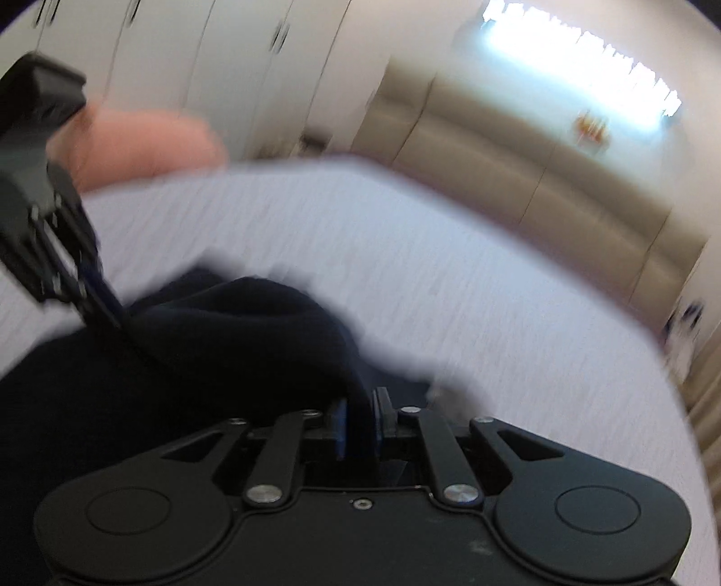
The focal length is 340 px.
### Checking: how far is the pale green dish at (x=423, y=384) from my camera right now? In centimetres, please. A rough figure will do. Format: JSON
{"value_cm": null}

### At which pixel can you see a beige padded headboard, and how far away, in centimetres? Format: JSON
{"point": [518, 171], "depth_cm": 138}

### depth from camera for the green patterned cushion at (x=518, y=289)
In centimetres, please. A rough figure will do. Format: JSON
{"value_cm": null}

